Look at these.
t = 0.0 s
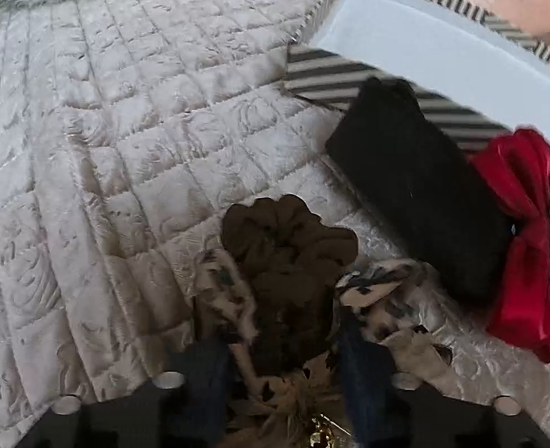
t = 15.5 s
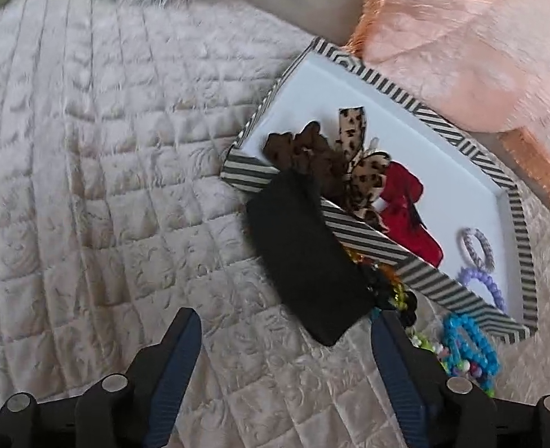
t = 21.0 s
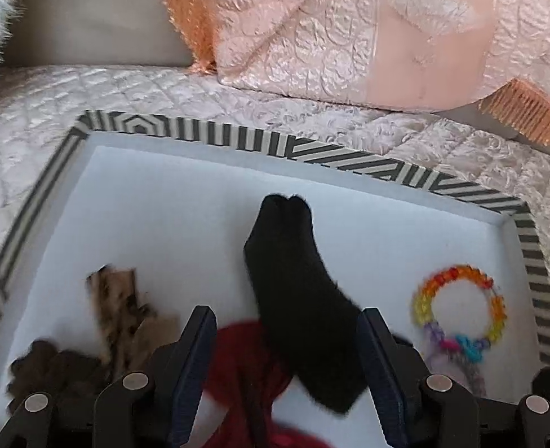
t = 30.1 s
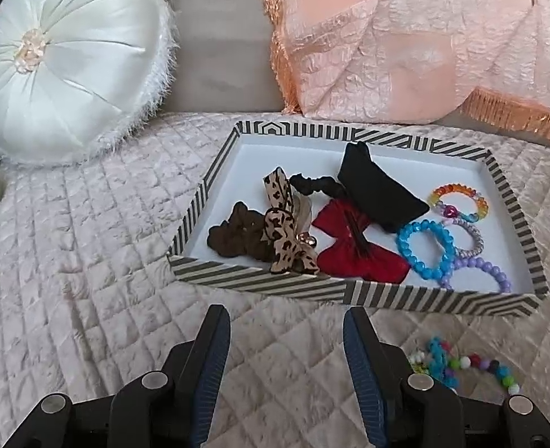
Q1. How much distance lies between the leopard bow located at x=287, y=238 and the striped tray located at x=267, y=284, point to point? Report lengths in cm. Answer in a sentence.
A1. They're about 4.6cm apart.

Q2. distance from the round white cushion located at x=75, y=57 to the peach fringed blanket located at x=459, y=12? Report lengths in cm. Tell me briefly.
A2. ~54.3cm

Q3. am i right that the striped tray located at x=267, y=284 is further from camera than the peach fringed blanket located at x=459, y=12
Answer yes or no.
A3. No

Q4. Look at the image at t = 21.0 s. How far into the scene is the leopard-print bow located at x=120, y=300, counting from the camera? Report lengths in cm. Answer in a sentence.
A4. It's 14.7cm away.

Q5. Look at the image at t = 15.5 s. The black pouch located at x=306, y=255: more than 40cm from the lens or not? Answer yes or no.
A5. No

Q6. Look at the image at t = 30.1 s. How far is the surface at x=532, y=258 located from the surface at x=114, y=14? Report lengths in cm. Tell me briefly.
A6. 57.4cm or so.

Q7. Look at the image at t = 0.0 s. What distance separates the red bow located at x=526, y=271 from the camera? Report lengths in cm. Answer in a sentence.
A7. The camera is 10.9cm from the red bow located at x=526, y=271.

